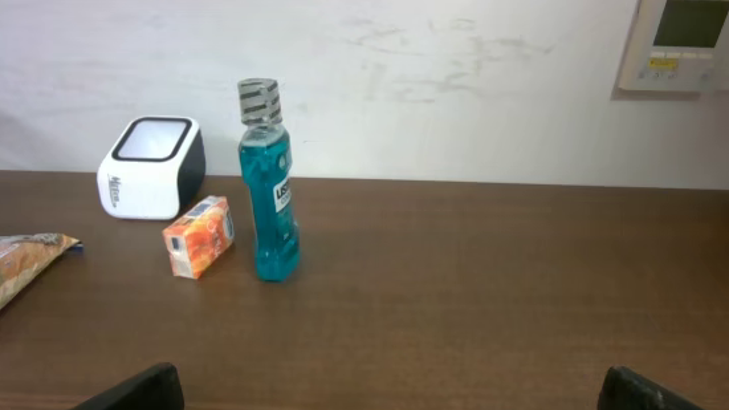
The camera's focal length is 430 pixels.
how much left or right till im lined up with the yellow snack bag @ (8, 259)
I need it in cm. left 32.6 cm
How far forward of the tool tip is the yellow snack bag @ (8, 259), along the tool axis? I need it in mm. 246 mm
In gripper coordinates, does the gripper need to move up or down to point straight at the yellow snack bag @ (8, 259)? down
